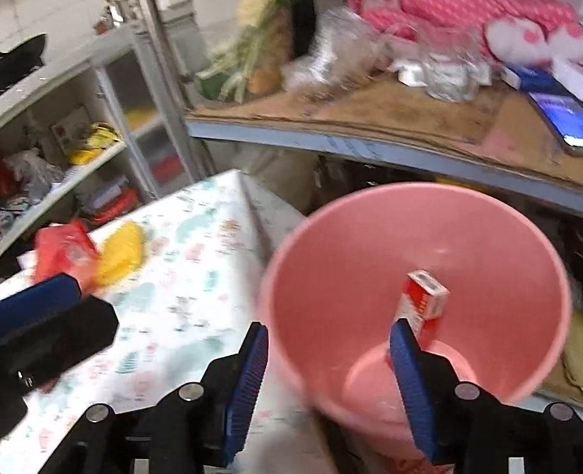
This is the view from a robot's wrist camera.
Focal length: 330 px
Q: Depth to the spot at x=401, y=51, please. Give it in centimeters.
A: ~43.7 centimeters
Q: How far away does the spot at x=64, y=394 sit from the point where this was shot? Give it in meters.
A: ~0.228 meters
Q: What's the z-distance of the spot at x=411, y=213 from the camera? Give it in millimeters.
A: ~296 millimeters
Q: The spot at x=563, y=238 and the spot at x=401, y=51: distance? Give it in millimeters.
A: ~437 millimeters
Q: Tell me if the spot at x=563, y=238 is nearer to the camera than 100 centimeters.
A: yes
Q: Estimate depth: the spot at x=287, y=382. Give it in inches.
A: ~7.6 inches
